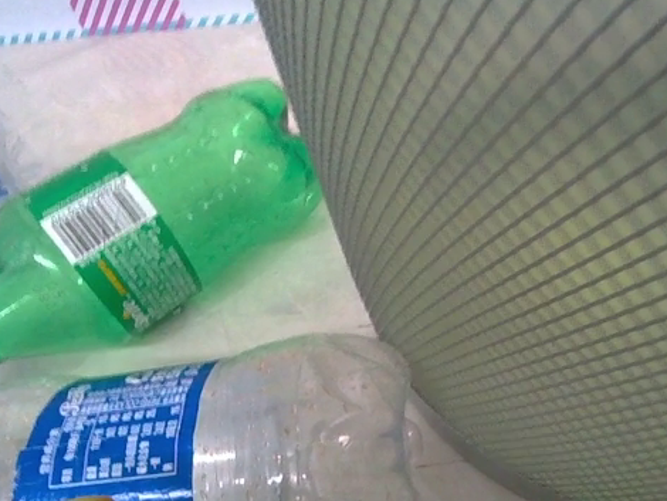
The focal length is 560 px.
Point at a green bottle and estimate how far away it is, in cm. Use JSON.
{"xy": [88, 257], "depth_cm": 17.5}
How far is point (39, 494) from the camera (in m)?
0.122
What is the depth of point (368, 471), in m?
0.119
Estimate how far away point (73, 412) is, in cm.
13.1
